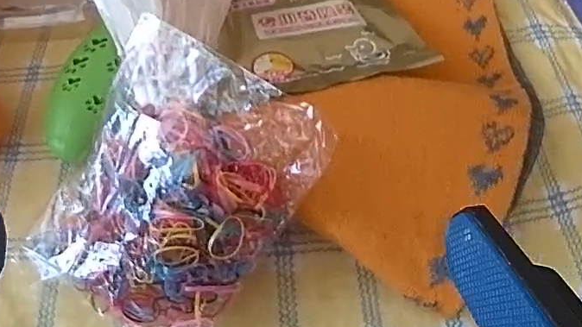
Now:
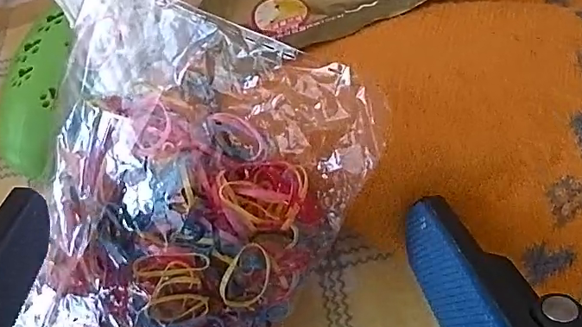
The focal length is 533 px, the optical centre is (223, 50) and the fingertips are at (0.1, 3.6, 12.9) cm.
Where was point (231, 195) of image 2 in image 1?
[224, 182]
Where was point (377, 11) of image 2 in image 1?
[342, 75]
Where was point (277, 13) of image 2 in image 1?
[270, 65]
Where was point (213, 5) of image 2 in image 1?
[225, 49]
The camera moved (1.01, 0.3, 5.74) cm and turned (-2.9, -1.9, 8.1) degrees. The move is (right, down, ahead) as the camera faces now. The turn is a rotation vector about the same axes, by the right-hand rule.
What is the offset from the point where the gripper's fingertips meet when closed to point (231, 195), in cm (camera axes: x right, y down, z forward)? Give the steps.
Same point in image 1: (224, 182)
Lens distortion: small
Corrected for the turn = (224, 182) rotated by (2.9, 1.9, -8.1) degrees = (258, 151)
Shift in y = 151 - 195 = -44 px
Pixels from centre = 151 - 50 = 101 px
Depth = (focal length * move down - pixels from centre * move ahead) / shift = (533 * 0.3 - 101 * 5.74) / (-44) = (159.9 - 579.74) / (-44) = -419.84 / (-44) = 9.5 cm
Right of the camera = (x - centre x) * depth / focal length = (231 - 223) * 9.5 / 533 = 0.1 cm
Down from the camera = (y - centre y) * depth / focal length = (195 - 50) * 9.5 / 533 = 2.6 cm
From the fingertips = (right, down, depth) - fingertips = (0.1, 2.6, 9.5) - (0.1, 3.6, 12.9) = (0.0, -1.0, -3.4) cm
Between the fingers? maybe
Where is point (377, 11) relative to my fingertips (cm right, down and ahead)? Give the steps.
Same point in image 1: (342, 75)
Lens distortion: small
Corrected for the turn = (342, 75) rotated by (2.9, 1.9, -8.1) degrees = (361, 30)
Shift in y = 30 - 11 = 19 px
Pixels from centre = 30 - 50 = -20 px
Depth = (focal length * move down - pixels from centre * move ahead) / shift = (533 * 0.3 - (-20) * 5.74) / 19 = (159.9 - (-114.8)) / 19 = 274.7 / 19 = 14.5 cm
Right of the camera = (x - centre x) * depth / focal length = (377 - 223) * 14.5 / 533 = 4.2 cm
Down from the camera = (y - centre y) * depth / focal length = (11 - 50) * 14.5 / 533 = -1.1 cm
From the fingertips = (right, down, depth) - fingertips = (4.2, -1.1, 14.5) - (0.1, 3.6, 12.9) = (4.1, -4.7, 1.6) cm
Between the fingers? no
